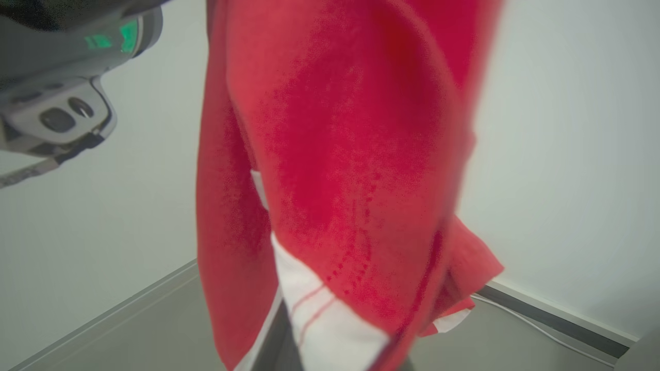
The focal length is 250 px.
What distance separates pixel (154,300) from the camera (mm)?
about 697 mm
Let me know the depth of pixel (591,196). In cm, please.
about 44 cm
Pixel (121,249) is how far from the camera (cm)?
about 62 cm
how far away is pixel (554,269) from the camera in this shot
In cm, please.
about 54 cm
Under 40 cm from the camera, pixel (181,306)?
no
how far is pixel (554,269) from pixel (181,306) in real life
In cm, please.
about 93 cm
